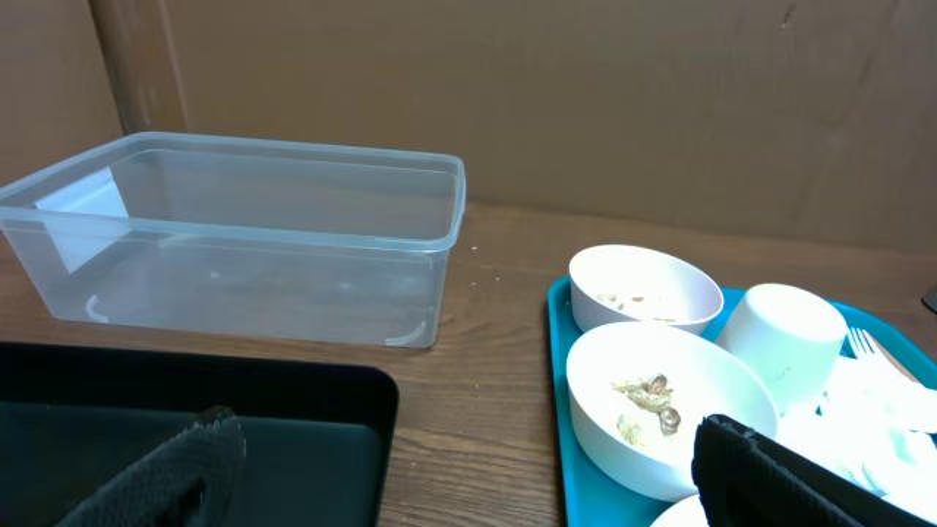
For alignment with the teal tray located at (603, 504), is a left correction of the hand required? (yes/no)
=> No.
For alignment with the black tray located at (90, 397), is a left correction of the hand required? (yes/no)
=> Yes.
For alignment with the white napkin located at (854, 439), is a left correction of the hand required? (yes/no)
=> No.
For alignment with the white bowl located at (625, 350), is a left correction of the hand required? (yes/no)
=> No.
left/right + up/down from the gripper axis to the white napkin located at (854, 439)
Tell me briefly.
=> Shift 0.238 metres right and 0.153 metres down.
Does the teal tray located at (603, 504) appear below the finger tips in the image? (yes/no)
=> Yes.
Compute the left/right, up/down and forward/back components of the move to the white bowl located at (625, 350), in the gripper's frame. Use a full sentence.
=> Move the gripper 0.105 metres right, 0.120 metres down and 0.191 metres forward.
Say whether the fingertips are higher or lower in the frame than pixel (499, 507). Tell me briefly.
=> The fingertips are higher in the frame.
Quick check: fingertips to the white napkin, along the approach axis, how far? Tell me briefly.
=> That'd be 0.143 metres.
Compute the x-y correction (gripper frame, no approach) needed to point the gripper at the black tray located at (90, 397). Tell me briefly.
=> Move 0.234 metres left and 0.129 metres down.
